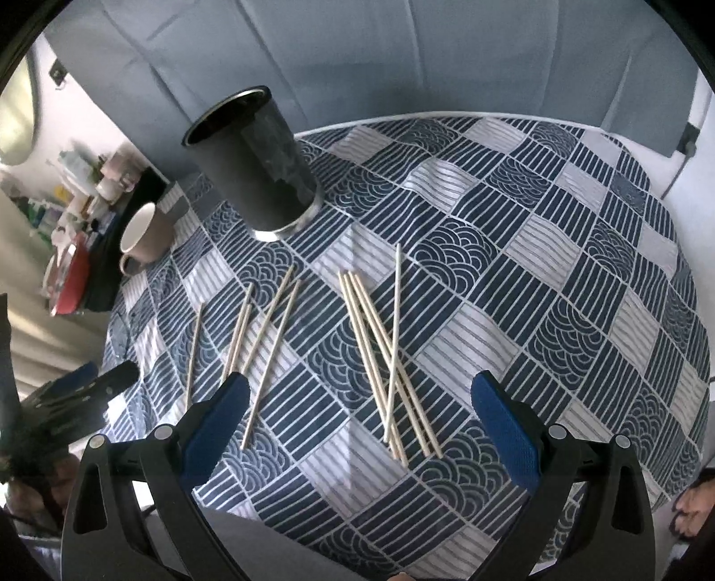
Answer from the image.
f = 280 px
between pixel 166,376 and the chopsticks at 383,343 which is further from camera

Pixel 166,376, it's more distant.

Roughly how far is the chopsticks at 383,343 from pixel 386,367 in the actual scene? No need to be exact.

Looks like 0.02 metres.

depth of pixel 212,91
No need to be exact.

Depth: 0.31 metres.

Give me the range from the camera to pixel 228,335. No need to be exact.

0.30 metres or so.

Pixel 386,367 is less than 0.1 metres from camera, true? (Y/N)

N

